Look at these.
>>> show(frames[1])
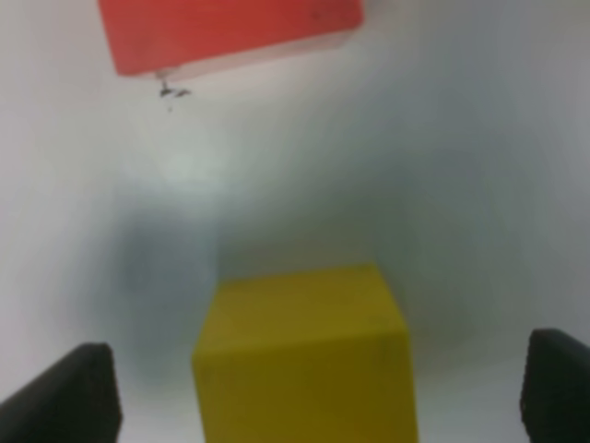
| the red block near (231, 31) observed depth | 8.9 cm |
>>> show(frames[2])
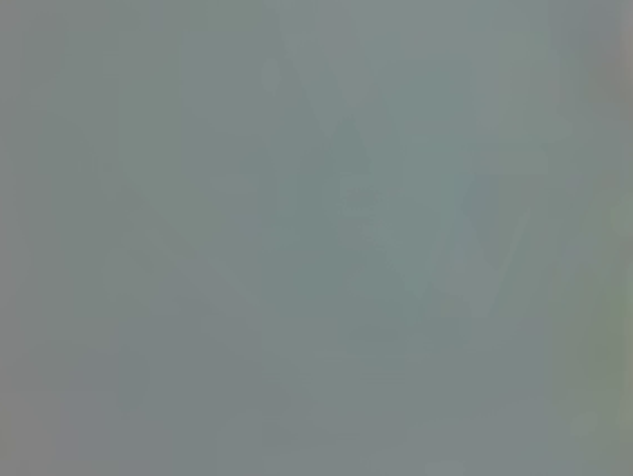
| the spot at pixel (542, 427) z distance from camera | 36.1 cm |
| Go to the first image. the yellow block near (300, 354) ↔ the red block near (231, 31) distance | 5.7 cm |
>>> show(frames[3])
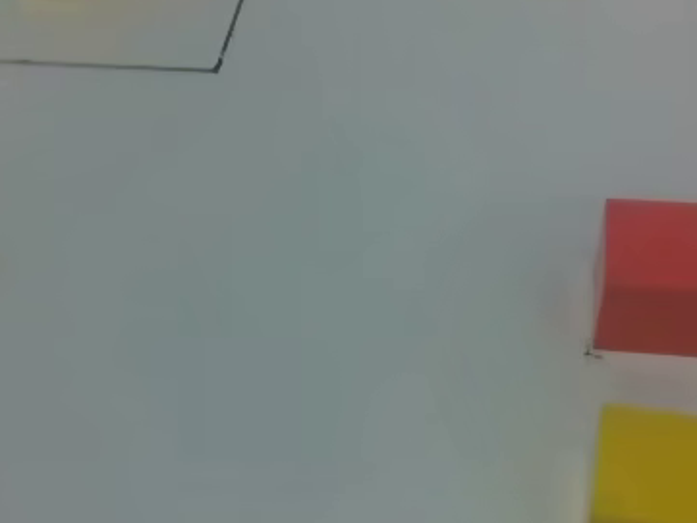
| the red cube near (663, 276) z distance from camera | 40.9 cm |
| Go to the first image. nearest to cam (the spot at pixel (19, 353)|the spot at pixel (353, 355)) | the spot at pixel (353, 355) |
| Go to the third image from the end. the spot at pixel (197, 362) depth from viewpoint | 10.3 cm |
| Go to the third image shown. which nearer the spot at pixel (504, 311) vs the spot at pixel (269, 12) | the spot at pixel (504, 311) |
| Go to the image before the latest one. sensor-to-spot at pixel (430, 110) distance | 40.7 cm |
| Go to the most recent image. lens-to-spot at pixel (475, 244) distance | 47.7 cm |
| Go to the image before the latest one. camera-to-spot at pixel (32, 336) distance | 40.1 cm |
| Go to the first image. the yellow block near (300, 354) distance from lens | 10.3 cm |
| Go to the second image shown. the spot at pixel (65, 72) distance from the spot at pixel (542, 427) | 19.0 cm |
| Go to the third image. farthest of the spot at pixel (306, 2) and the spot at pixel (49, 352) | the spot at pixel (306, 2) |
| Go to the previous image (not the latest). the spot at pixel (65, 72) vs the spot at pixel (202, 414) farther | the spot at pixel (65, 72) |
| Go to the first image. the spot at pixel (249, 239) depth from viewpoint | 13.8 cm |
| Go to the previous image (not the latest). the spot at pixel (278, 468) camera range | 37.1 cm |
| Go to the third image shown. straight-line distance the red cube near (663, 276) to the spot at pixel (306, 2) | 25.8 cm |
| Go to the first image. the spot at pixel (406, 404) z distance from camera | 10.4 cm |
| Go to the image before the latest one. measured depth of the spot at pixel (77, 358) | 39.6 cm |
